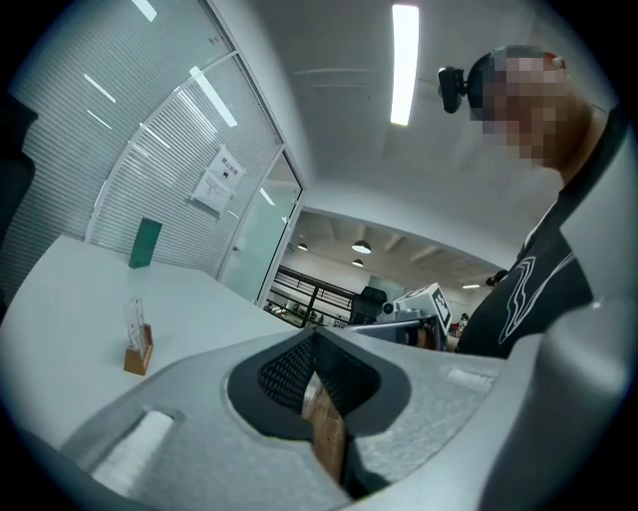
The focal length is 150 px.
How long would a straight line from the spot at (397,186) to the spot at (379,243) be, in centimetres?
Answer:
367.7 cm
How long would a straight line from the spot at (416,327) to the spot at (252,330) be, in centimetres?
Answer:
61.7 cm
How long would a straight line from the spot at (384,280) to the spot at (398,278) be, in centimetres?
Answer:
58.3 cm
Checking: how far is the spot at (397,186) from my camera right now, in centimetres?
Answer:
230.9 cm
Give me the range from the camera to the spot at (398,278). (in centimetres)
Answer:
551.9 cm
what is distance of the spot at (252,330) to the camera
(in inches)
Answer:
22.4 in
